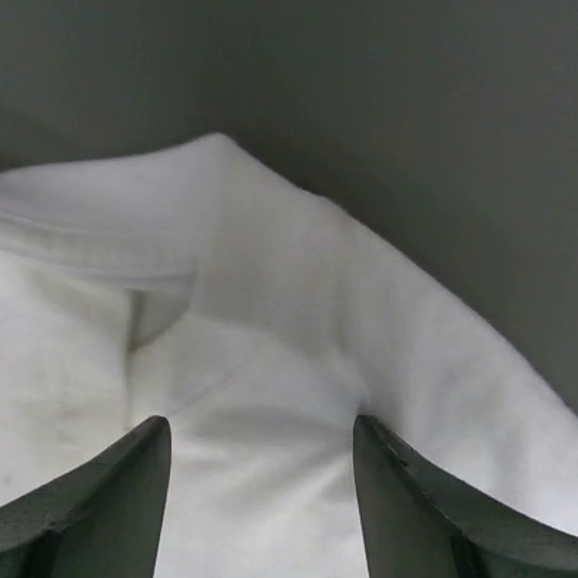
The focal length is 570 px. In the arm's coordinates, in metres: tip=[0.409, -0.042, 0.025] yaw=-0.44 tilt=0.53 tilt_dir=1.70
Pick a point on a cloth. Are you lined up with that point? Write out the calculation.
Cloth: pixel (7, 317)
Spot straight below the gripper: (265, 419)
Gap right in the picture: about -0.072 m
Gap up in the picture: about 0.024 m
Picture right, in the arm's axes = (cos(yaw), sin(yaw)) = (cos(-0.44), sin(-0.44)) = (0.905, -0.426)
Picture up, in the arm's axes = (-sin(yaw), cos(yaw)) = (0.426, 0.905)
Move = gap right * picture right + gap up * picture up = -0.072 * (0.905, -0.426) + 0.024 * (0.426, 0.905) = (-0.055, 0.052) m
Goal = tip + move = (0.409, -0.042) + (-0.055, 0.052) = (0.354, 0.010) m
Distance to move = sqrt((-0.055)^2 + 0.052^2) = 0.076 m
Lined up (within 0.02 m)? 0.076 >= 0.02, so no
